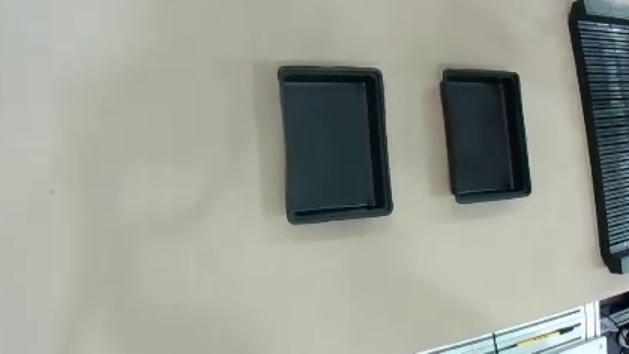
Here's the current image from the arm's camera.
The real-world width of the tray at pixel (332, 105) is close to 12.7 cm.
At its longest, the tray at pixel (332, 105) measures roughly 19.0 cm.
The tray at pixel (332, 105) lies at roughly 67.9 cm from the camera.
